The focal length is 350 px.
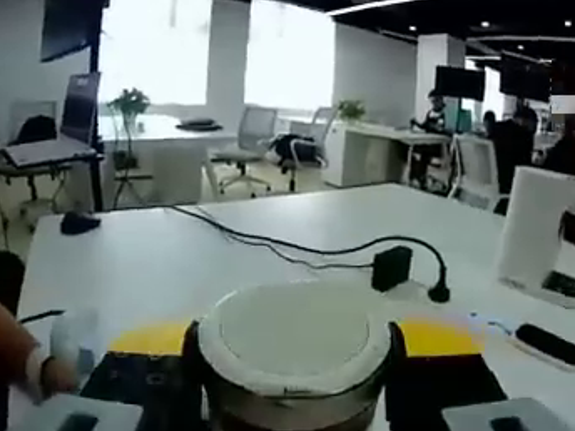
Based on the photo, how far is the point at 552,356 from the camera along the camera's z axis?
34.9 centimetres

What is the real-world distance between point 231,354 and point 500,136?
2509 mm

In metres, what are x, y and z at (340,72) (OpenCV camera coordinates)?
(0.895, -2.388, 5.537)

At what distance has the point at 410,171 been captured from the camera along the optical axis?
13.331 ft

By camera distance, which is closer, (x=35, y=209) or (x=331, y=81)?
(x=35, y=209)

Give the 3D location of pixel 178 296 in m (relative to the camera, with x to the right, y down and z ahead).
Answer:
(-0.161, 0.124, 0.498)

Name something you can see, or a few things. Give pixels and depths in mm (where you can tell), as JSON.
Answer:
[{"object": "cup lid", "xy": [293, 353], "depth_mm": 92}, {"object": "black cable", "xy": [288, 244]}]

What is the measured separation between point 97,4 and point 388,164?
375.2 centimetres

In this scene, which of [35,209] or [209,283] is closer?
[209,283]

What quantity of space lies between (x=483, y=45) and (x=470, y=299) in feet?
20.636

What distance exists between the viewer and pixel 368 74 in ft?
18.652

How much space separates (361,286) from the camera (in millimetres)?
569

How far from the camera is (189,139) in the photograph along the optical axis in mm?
2332

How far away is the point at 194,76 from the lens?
15.431ft

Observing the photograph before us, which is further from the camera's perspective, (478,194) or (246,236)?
(478,194)

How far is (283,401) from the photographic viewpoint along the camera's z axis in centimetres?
7.8

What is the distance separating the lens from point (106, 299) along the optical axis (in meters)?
0.455

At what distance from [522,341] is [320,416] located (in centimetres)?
46.1
